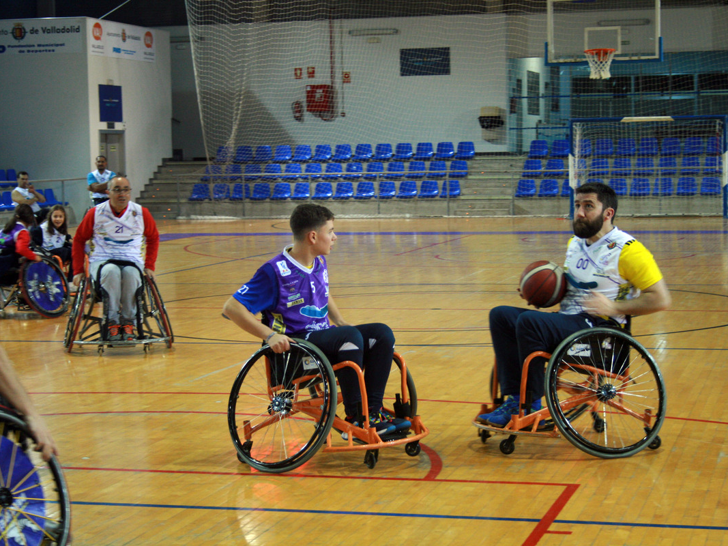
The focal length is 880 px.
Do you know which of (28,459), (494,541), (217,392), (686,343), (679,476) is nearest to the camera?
(28,459)

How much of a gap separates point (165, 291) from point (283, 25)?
12.3m

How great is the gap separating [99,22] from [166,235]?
6253 mm

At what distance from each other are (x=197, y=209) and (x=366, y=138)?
443 centimetres

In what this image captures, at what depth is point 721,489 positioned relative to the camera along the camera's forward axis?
3.22 metres

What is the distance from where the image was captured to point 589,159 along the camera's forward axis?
62.8 ft

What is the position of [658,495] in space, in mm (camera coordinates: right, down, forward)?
(1065, 803, 3179)

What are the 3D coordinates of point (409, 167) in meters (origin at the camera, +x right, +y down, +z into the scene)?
(1.05, -2.46, 20.49)

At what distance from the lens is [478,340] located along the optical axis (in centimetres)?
631

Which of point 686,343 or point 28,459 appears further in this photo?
point 686,343

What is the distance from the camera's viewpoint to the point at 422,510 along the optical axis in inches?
122

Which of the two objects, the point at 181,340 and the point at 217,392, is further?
the point at 181,340

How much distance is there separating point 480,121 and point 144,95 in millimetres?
8377

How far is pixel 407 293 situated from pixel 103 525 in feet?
19.1

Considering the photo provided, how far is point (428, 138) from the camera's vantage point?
21.3 metres

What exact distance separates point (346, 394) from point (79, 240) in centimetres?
328

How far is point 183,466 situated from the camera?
3.64 m

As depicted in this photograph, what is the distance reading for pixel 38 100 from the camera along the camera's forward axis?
20507mm

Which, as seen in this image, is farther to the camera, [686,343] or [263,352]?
[686,343]

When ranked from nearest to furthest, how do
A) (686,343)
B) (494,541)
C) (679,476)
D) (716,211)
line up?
(494,541) → (679,476) → (686,343) → (716,211)

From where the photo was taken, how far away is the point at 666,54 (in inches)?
812

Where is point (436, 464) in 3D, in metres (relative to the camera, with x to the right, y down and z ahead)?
(0.30, 0.79, 3.61)

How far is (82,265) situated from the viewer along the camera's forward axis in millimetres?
6084
